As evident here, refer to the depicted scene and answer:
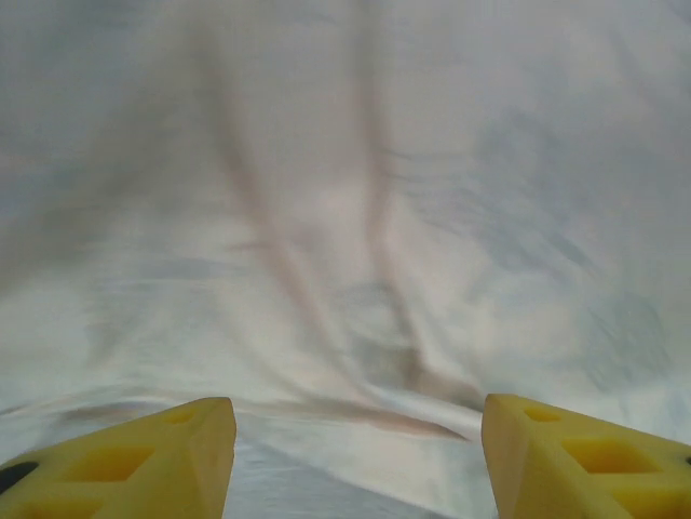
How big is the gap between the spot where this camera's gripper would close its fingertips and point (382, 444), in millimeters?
150

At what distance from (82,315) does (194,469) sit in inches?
5.20

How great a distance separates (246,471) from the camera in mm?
204

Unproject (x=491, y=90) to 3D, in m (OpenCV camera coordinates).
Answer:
(0.077, -0.092, 0.229)

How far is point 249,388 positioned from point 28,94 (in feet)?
0.49

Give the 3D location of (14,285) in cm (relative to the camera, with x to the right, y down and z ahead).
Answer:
(-13.2, 1.0, 16.5)

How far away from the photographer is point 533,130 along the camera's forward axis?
0.788 feet

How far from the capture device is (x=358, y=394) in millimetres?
220

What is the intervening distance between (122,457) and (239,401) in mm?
132

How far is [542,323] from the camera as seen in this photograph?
0.26m

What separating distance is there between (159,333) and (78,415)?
46 millimetres

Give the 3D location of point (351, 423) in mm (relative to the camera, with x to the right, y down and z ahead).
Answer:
(0, 85, 220)

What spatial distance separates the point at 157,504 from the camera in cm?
6.0

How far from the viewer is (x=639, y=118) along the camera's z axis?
267 mm

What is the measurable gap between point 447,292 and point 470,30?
5.46 inches

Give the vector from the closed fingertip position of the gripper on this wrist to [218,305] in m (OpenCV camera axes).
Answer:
(-0.061, -0.015, 0.099)

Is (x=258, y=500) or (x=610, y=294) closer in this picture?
(x=258, y=500)

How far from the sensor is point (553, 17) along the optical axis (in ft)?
0.78

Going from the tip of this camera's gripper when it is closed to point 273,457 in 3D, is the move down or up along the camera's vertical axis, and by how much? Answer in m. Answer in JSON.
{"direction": "down", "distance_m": 0.062}

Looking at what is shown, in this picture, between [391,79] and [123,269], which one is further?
[391,79]

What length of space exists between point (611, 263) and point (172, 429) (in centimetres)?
28.2

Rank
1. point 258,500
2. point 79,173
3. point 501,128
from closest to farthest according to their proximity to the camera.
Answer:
point 79,173
point 258,500
point 501,128

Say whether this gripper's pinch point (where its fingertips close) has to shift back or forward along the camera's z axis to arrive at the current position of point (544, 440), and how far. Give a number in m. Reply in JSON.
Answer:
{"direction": "back", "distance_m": 0.025}

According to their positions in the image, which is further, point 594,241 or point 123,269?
point 594,241

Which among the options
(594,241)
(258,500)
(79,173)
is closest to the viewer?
(79,173)

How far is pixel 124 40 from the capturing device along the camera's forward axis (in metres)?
0.17

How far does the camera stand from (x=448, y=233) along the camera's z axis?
8.95 inches
